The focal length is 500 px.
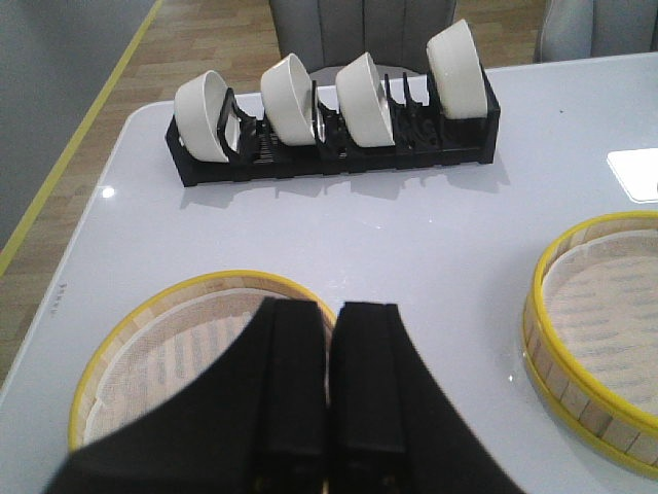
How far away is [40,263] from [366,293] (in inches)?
63.99

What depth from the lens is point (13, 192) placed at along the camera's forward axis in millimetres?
1882

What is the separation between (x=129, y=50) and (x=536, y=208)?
2883mm

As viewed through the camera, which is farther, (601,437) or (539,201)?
(539,201)

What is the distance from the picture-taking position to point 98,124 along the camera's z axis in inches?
94.08

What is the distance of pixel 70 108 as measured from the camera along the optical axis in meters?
2.321

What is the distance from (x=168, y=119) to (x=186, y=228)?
0.252 metres

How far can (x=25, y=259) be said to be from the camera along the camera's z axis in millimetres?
1785

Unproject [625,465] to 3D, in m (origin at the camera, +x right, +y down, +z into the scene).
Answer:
(0.220, 0.179, 0.377)

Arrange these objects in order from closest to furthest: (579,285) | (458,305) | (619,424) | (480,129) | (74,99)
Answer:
1. (619,424)
2. (579,285)
3. (458,305)
4. (480,129)
5. (74,99)

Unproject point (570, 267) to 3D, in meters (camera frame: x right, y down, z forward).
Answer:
(0.222, 0.040, 0.468)

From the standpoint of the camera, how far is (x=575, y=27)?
84.5 centimetres

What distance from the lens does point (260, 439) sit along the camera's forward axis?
7.2 cm

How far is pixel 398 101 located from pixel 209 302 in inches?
17.12

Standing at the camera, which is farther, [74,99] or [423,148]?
[74,99]

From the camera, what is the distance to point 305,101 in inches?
25.24

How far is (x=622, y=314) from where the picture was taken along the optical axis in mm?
434

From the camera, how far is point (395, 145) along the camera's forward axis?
64.1cm

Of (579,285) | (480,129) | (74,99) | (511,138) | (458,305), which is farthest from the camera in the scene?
(74,99)

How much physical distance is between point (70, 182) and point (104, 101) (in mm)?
643

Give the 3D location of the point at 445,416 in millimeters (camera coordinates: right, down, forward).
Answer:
(18, 30, 79)

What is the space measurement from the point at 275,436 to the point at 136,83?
2.852m
